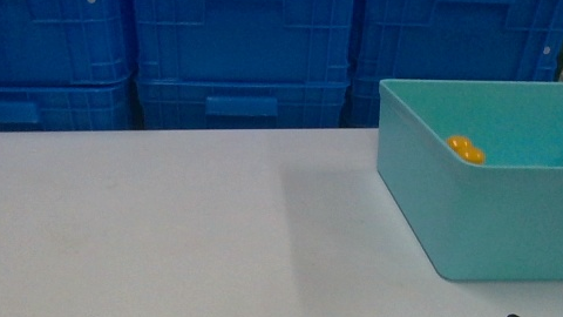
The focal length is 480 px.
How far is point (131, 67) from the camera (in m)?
0.67
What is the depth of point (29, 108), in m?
0.63
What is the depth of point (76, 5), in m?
0.58
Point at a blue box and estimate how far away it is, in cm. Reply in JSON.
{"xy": [258, 15], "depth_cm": 62.8}
